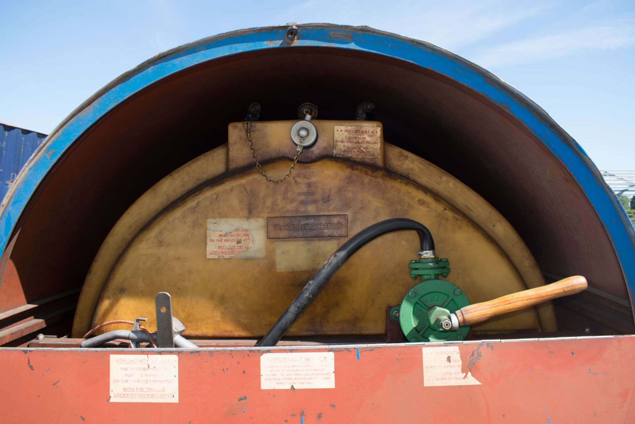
From where the camera stands, is the wooden pump handle or the metal chain closer?
Answer: The wooden pump handle is in front.
how far is the green pump housing at (430,303) from the wooden pump handle at (519,300) in real life
I need it in centimetres. Round it.
Answer: It comes to 20 cm.
Depth reading at the black rubber hose in centimetres? Round it.
Answer: About 108 cm.
I'd like the distance from the camera to the yellow plastic fuel tank. I need it in centimetres. Round it.
Answer: Somewhere near 121 cm.
Work out how far the green pump housing is from the camera's viewpoint. I need it in centimetres. Round it.
Answer: Around 109 cm.
Depth-wise, which is further back, the trailer engineering nameplate or the spot at pixel (598,197)?
Answer: The trailer engineering nameplate is farther.
Does the spot at pixel (347,297) sit beyond the 50 cm mark from the camera? Write 1 for yes and 0 for no.
Answer: 1
